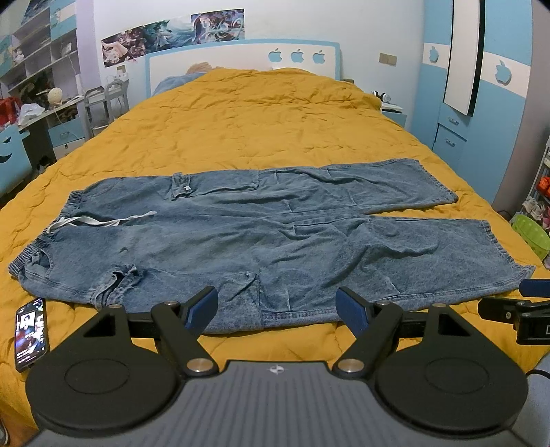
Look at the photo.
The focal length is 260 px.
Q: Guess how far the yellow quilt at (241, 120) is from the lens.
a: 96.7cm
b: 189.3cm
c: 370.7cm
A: a
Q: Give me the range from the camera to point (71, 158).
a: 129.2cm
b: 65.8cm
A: b
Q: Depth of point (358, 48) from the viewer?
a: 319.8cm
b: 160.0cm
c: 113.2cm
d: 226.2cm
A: b
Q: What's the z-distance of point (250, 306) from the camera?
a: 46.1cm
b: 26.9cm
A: b
